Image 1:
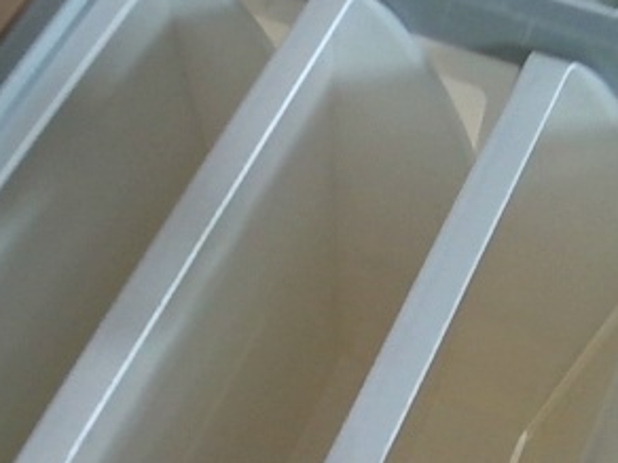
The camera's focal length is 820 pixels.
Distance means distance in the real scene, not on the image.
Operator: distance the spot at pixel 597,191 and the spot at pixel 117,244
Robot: About 0.168 m
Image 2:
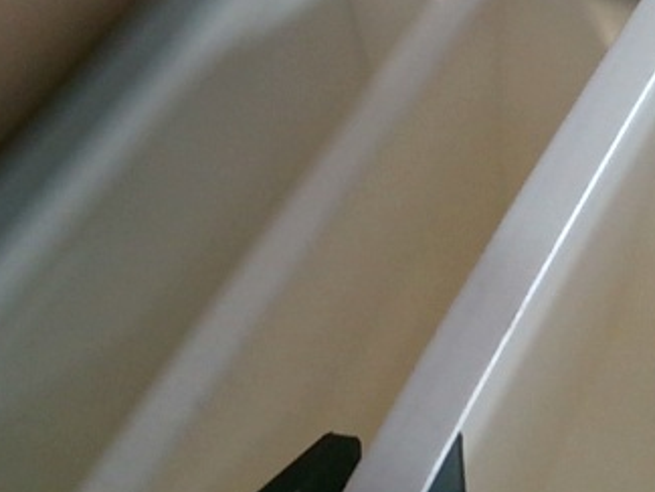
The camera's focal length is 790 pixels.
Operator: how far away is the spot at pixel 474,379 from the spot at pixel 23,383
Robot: About 0.147 m
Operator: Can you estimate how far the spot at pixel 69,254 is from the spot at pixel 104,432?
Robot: About 0.072 m
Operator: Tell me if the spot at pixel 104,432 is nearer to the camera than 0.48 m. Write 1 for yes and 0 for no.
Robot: 1
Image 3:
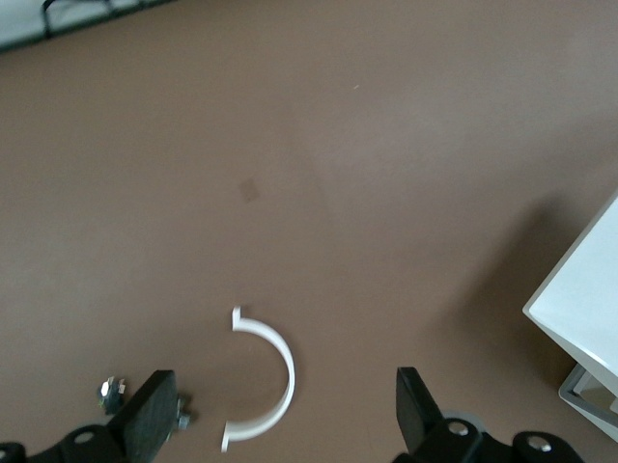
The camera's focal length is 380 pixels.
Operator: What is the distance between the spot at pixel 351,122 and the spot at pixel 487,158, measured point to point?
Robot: About 0.212 m
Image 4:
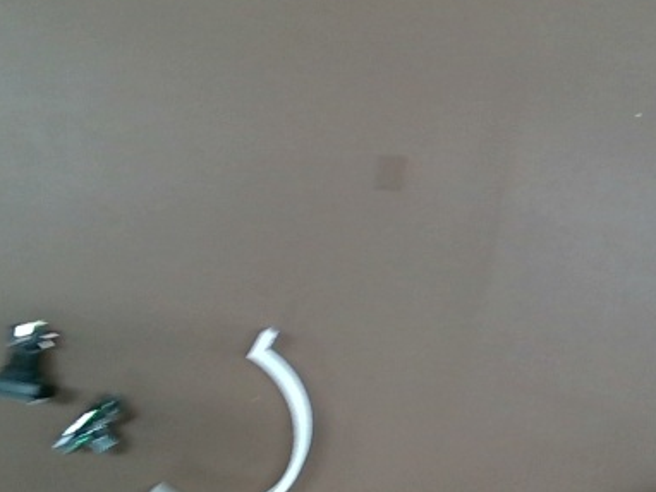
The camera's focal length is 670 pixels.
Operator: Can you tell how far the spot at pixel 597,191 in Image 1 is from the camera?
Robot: About 0.272 m
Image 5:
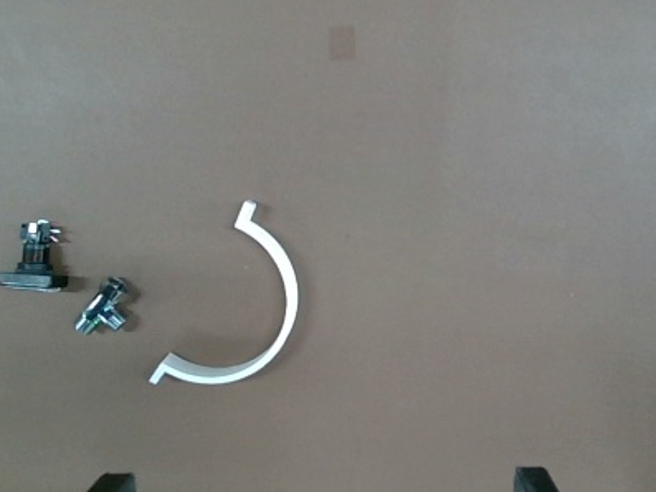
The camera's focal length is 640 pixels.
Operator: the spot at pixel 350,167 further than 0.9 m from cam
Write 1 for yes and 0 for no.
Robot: 0
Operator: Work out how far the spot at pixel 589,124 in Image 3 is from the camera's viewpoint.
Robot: About 0.572 m
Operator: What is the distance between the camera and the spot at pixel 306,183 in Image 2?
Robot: About 0.202 m
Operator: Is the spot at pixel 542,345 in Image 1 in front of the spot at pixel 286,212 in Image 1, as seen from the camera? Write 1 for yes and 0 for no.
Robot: 0
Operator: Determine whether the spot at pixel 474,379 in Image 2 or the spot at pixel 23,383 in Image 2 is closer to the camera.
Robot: The spot at pixel 474,379 in Image 2
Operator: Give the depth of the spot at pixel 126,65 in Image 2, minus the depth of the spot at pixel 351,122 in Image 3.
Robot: -0.308 m
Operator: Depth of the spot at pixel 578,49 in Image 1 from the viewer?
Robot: About 0.236 m
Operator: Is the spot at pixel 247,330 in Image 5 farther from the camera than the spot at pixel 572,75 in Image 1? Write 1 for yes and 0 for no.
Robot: 1
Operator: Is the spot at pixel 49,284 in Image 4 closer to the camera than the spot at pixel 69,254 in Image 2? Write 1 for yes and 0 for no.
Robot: 0
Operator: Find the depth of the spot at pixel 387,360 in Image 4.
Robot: About 0.562 m
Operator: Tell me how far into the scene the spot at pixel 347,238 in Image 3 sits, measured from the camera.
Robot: About 0.542 m
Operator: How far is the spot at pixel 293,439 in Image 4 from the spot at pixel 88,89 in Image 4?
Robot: About 0.339 m
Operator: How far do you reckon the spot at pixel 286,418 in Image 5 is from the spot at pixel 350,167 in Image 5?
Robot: About 0.250 m
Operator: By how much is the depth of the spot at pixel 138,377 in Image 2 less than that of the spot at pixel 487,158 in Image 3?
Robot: 0.287 m
